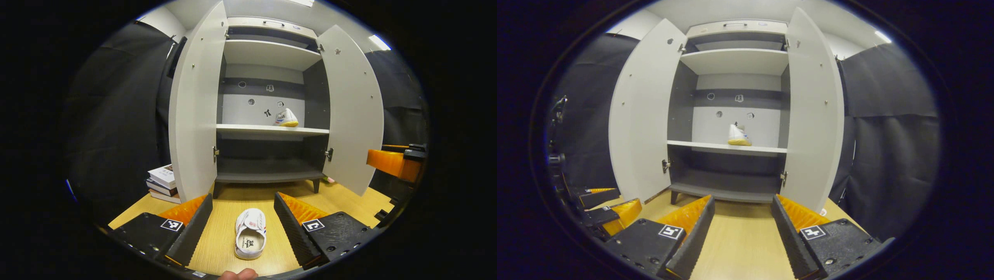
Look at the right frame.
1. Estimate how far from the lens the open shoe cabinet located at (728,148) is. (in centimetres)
I'd estimate 43.6cm.
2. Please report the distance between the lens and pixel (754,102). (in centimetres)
It's 69.4cm away.
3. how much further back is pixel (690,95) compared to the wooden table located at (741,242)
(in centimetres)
Something like 33.7cm.
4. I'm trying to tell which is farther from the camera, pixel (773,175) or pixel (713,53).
My answer is pixel (773,175).
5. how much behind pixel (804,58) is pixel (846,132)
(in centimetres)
By about 57.4cm.
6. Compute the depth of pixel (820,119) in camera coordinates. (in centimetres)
Looks like 22.5cm.
